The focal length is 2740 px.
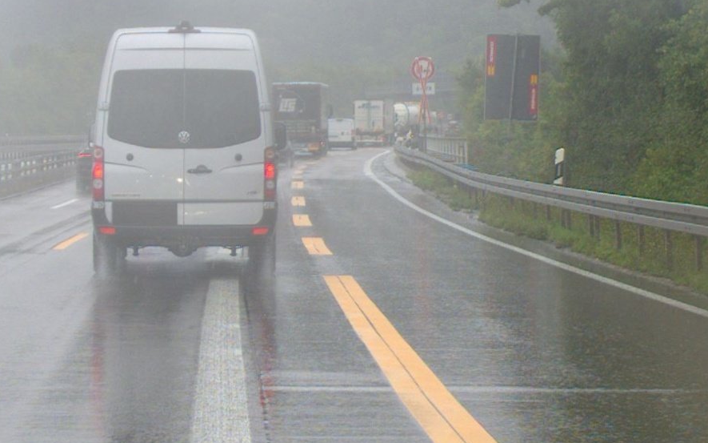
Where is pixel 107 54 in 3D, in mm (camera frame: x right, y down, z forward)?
(-2529, -1704, 28031)

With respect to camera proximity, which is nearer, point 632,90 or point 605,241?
point 605,241

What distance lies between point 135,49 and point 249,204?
1974mm

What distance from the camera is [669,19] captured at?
2340 inches

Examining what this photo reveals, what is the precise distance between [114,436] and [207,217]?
7.96 ft

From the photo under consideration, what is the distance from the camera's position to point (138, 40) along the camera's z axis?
2812 centimetres

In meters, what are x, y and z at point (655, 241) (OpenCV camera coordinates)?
(3.61, 0.24, 33.07)

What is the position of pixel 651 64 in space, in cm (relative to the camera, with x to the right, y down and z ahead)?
(679, -357, 6304)

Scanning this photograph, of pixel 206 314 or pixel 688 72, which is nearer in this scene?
pixel 206 314

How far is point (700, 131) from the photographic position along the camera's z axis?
53613 millimetres

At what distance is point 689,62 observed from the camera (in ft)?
181

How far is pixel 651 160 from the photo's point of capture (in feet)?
198

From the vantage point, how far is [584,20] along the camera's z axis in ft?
222

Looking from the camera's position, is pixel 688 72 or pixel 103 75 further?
pixel 688 72

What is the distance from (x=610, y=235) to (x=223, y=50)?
10.6 m

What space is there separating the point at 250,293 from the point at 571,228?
1728cm

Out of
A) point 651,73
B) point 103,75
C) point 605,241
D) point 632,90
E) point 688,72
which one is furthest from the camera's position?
point 632,90

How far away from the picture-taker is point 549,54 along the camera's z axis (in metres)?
63.9

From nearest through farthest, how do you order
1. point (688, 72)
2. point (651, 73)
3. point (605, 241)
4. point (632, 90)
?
point (605, 241) → point (688, 72) → point (651, 73) → point (632, 90)

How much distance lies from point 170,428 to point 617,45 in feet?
117

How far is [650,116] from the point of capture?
60475mm

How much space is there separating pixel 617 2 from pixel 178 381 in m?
35.6

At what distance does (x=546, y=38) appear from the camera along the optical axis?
210 ft
